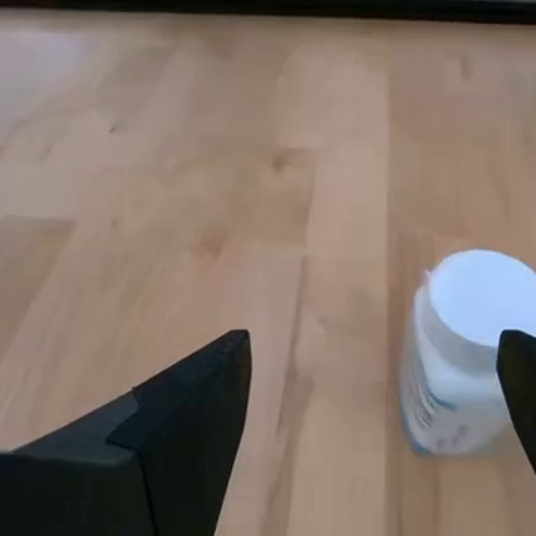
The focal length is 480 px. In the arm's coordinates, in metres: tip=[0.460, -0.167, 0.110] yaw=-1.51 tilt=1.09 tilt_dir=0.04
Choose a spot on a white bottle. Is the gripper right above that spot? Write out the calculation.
White bottle: at (483, 297)
Going straight down, the gripper lands at: (343, 507)
Error right in the picture ≈ 0.040 m
Error up in the picture ≈ 0.038 m
Picture right, in the arm's axes = (cos(yaw), sin(yaw)) = (cos(-1.51), sin(-1.51)) = (0.061, -0.998)
Picture up, in the arm's axes = (-sin(yaw), cos(yaw)) = (0.998, 0.061)
Move = error right × picture right + error up × picture up = 0.040 × (0.061, -0.998) + 0.038 × (0.998, 0.061) = (0.040, -0.038) m
Goal = tip + move = (0.460, -0.167) + (0.040, -0.038) = (0.500, -0.205) m
Distance to move = √(0.040² + (-0.038)²) = 0.055 m
Lined up (within 0.02 m)? 0.055 ≥ 0.02, so no
